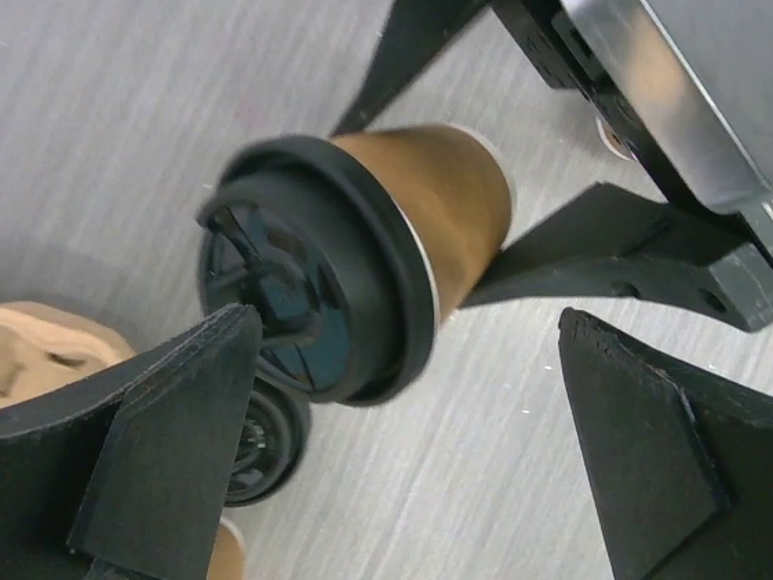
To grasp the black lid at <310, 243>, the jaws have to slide left.
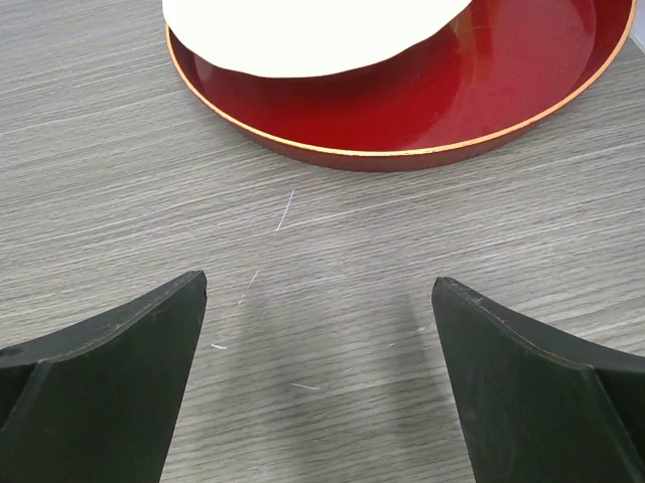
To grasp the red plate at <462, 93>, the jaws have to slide right.
